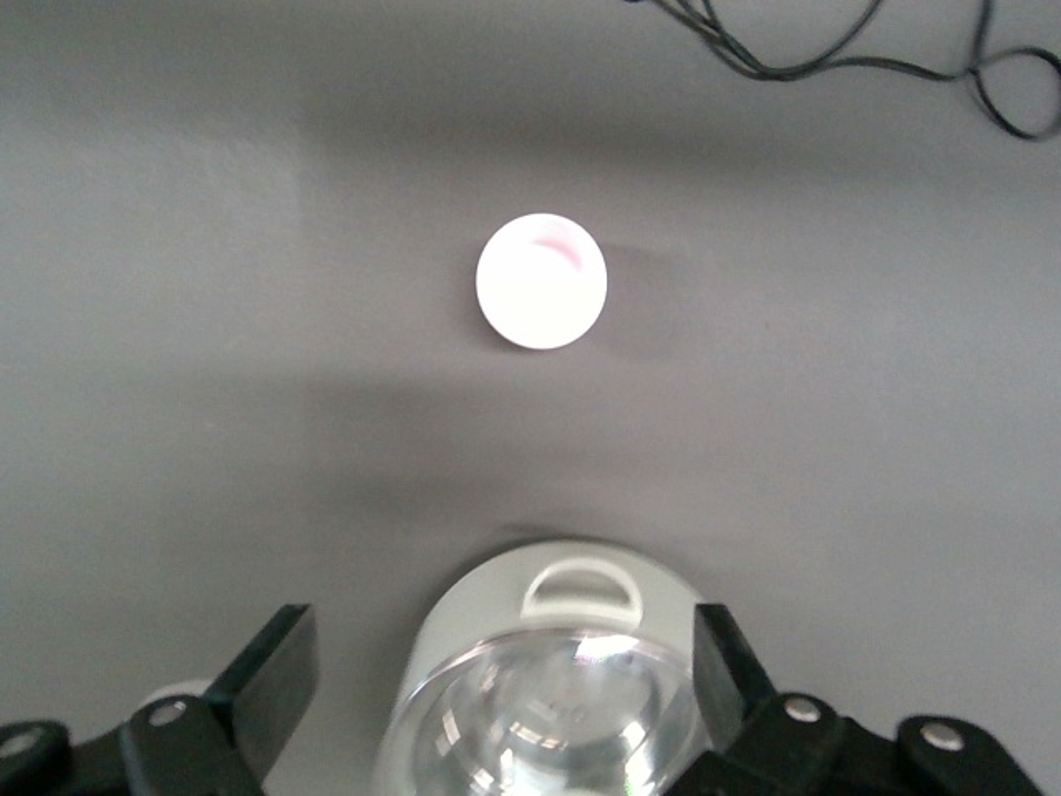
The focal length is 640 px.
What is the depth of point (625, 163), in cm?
44.1
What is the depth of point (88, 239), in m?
0.465
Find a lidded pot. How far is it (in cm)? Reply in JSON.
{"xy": [549, 697], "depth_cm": 50.9}
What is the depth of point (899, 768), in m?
0.097
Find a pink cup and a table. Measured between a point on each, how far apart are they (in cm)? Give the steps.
Pink cup: at (542, 279), depth ≈ 44.3 cm
Table: at (198, 332), depth ≈ 47.7 cm
Offset in the image plane ≈ 25.9 cm
Depth offset = 47.7 - 44.3 = 3.4 cm
Total distance = √(offset in the image plane² + depth offset²) = √(25.9² + 3.4²) = 26.1 cm
